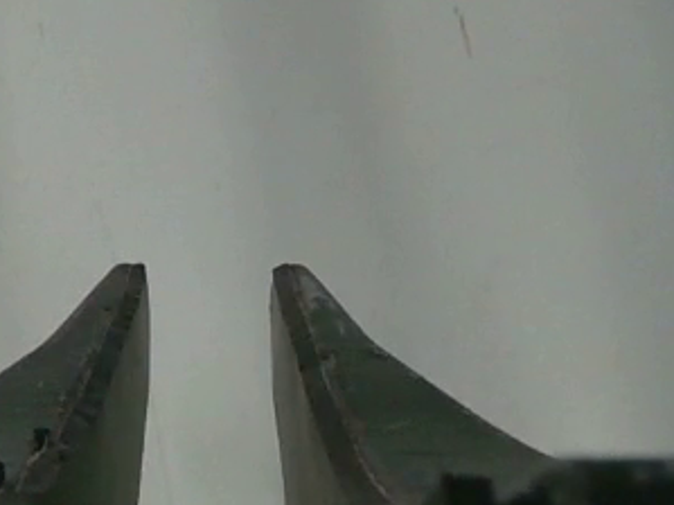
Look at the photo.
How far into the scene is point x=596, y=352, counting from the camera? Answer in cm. Roughly 42 cm.
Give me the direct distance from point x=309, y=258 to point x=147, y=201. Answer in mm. Roughly 94 mm.
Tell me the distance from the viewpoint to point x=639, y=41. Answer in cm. Roughly 42 cm.
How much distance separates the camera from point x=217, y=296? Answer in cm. Roughly 47 cm.
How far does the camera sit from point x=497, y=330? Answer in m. Roughly 0.43 m.
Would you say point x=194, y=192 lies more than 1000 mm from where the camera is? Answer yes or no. No.
